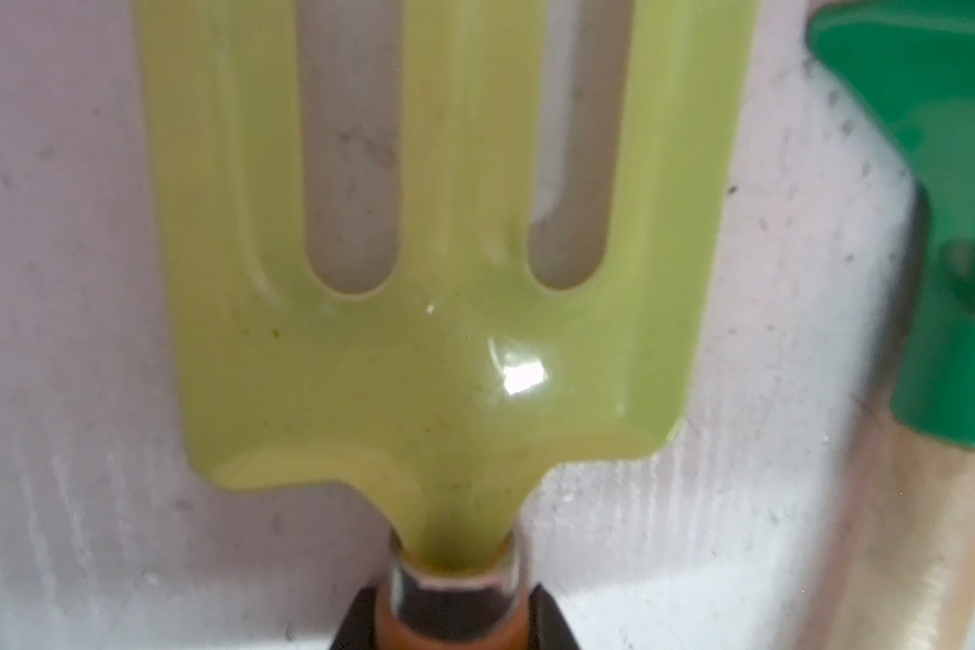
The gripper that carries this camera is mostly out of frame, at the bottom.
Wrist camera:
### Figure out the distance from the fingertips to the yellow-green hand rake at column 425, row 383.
4.7 centimetres

